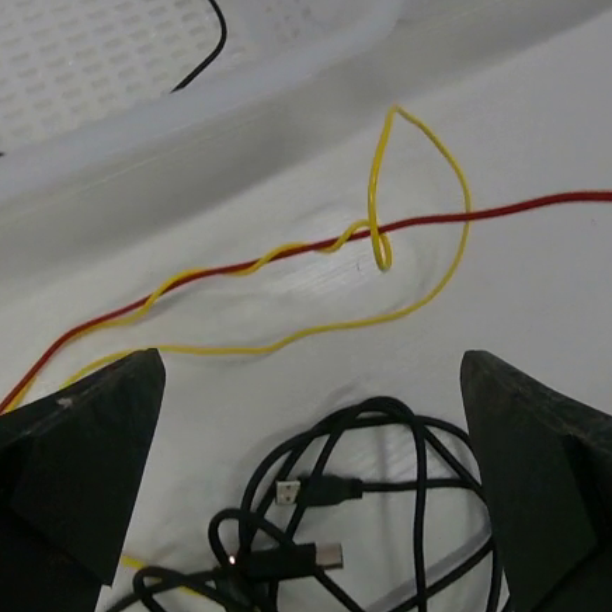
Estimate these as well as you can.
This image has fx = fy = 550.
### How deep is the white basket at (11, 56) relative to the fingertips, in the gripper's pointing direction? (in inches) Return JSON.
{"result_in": 7.9}

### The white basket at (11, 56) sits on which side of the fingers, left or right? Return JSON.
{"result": "left"}

